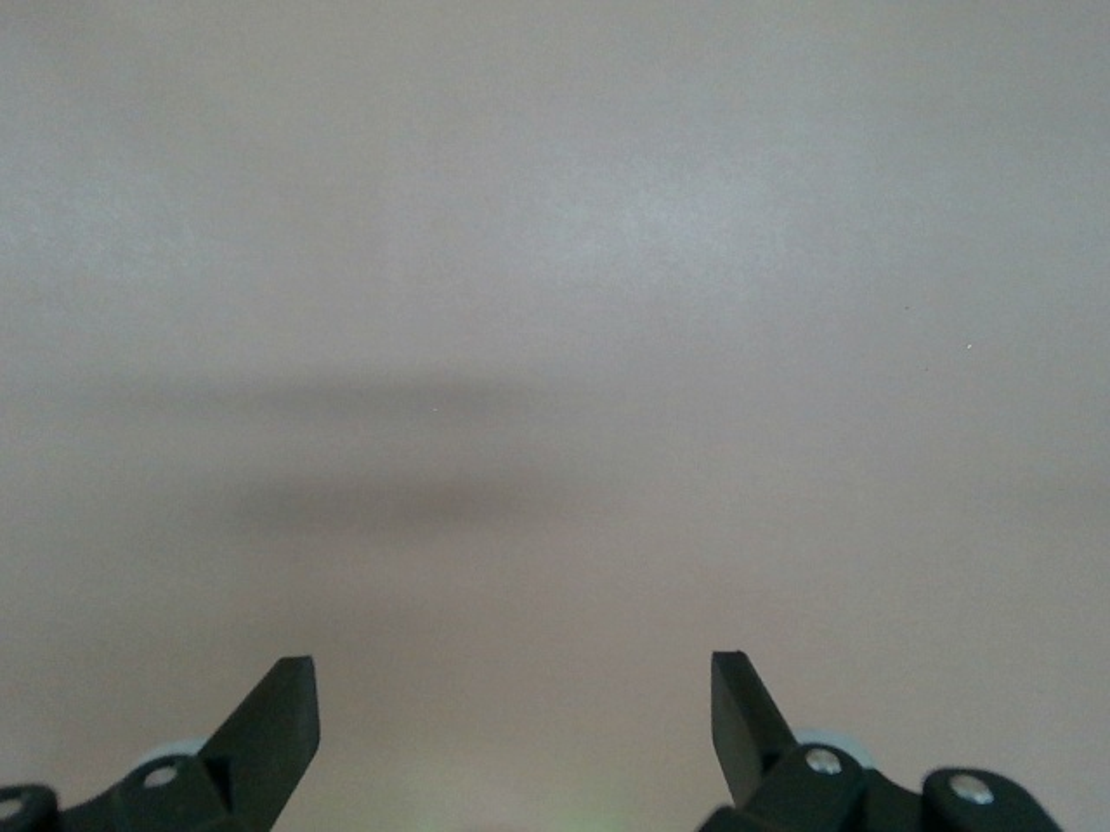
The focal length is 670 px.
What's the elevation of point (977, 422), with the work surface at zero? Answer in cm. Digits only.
0.0
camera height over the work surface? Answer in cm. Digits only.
56.7
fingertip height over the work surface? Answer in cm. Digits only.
41.6
